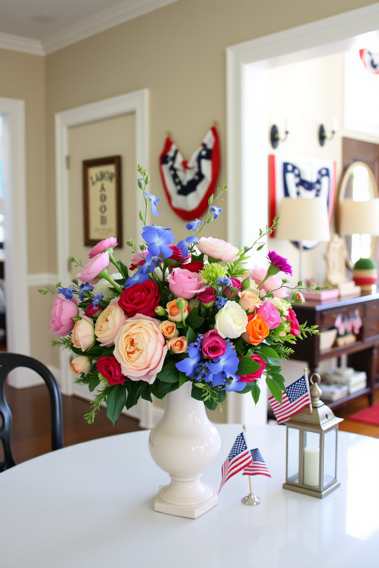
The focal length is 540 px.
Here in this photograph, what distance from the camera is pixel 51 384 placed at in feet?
5.19

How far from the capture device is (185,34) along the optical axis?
10.4ft

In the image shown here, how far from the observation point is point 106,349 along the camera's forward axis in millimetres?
1022

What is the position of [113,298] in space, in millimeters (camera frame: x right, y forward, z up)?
(-154, 1085, -29)

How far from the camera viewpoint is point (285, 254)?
3.67 m

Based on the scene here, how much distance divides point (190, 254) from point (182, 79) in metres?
2.40

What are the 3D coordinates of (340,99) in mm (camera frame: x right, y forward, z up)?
(1150, 4086, 1412)

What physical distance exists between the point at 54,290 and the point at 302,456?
3.50 m

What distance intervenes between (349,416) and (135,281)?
3.30 meters

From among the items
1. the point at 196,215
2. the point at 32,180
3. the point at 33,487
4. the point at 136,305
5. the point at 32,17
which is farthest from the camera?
the point at 32,180

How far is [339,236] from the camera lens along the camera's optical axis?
4168mm

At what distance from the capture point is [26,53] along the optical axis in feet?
14.1

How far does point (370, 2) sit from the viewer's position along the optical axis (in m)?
2.30

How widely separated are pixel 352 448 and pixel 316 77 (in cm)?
314

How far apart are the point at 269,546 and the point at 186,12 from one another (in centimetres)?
300

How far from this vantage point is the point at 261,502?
3.78 ft

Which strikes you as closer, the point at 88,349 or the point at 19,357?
the point at 88,349

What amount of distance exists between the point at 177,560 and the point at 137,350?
15.0 inches

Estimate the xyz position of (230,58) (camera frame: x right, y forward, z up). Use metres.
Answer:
(0.22, 2.89, 1.22)

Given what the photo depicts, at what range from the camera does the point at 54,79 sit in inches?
169

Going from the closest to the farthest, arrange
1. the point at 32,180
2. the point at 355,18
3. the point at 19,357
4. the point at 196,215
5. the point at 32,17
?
the point at 19,357 → the point at 355,18 → the point at 196,215 → the point at 32,17 → the point at 32,180

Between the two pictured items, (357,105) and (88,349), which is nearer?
(88,349)

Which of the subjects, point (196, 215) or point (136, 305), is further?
point (196, 215)
